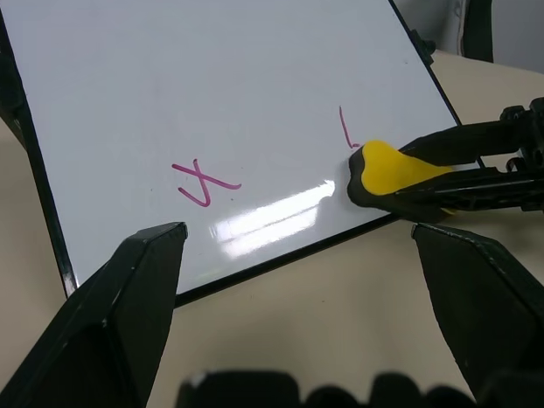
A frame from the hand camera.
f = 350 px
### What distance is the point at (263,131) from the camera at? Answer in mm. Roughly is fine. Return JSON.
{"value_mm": 212}

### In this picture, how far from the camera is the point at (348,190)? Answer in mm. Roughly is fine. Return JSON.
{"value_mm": 213}

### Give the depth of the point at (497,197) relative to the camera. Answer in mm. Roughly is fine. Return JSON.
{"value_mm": 185}

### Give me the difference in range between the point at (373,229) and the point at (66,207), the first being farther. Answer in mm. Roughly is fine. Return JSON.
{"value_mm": 48}

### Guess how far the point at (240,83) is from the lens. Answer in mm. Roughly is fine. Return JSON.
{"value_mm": 219}

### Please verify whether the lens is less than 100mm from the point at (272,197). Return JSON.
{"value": false}

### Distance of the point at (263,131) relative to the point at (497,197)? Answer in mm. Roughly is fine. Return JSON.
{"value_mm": 136}

